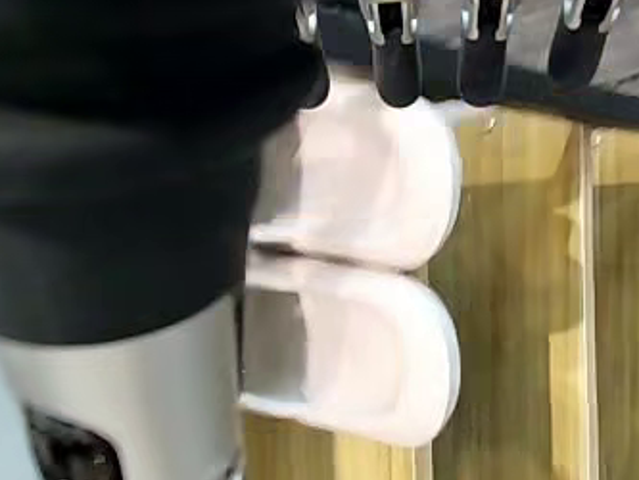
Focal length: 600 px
Does the camera see point (x=363, y=479) from a shorter distance than point (x=64, y=210)? Write 1 for yes and 0 for no. Answer: 0
Which one is less deep in the scene, point (x=378, y=267) or point (x=281, y=2)? Reply in plain English. Answer: Between point (x=378, y=267) and point (x=281, y=2), the one that comes first in depth is point (x=281, y=2).
I'd like the distance from the camera to point (x=307, y=85). Reply in plain English. Answer: In camera coordinates, point (x=307, y=85) has a depth of 6.0 centimetres.
For the log: distance between point (x=173, y=425) and point (x=363, y=479)? Reply in plain English. Answer: A string stretched from point (x=173, y=425) to point (x=363, y=479) would measure 33.9 centimetres.
Check which of point (x=173, y=425) and point (x=522, y=398) is farther from the camera. Reply in plain English. Answer: Between point (x=173, y=425) and point (x=522, y=398), the one lying at greater depth is point (x=522, y=398).
What's the length of the vector from point (x=378, y=267) to point (x=281, y=2)? Reply in plain English. Answer: From point (x=378, y=267) to point (x=281, y=2) it is 28.2 centimetres.
